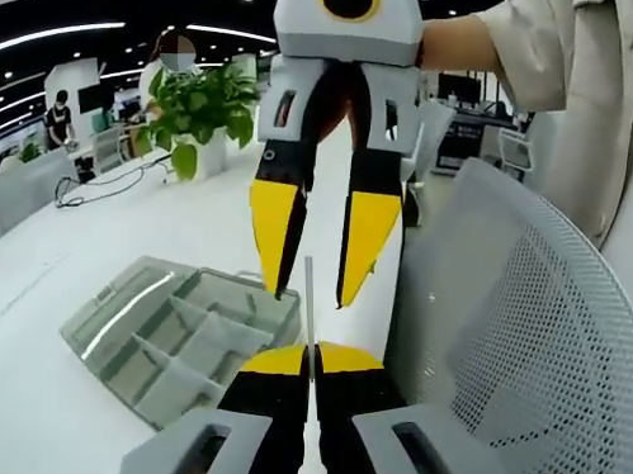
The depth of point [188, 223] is 17.6 inches.
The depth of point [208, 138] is 23.9 inches.
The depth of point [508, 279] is 6.2 inches.
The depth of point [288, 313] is 8.1 inches.
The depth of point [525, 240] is 6.0 inches.
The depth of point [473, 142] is 95.5 inches.
